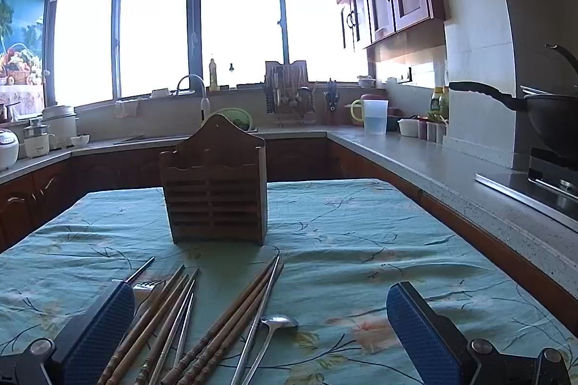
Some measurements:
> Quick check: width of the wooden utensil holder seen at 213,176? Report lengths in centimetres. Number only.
14.4
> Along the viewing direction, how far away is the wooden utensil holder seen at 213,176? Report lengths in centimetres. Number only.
38.7
